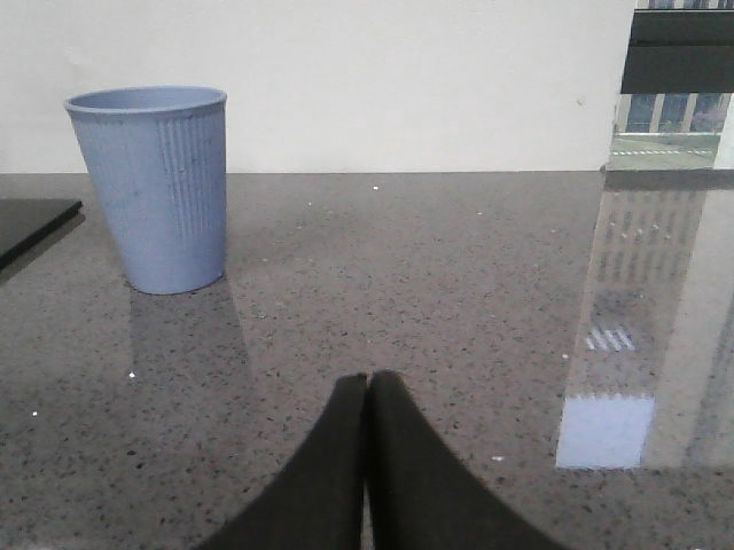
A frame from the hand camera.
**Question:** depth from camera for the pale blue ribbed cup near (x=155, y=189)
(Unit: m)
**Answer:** The camera is 0.294 m from the pale blue ribbed cup near (x=155, y=189).

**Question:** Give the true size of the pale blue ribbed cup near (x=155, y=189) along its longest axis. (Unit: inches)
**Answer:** Best guess, 4.9 in.

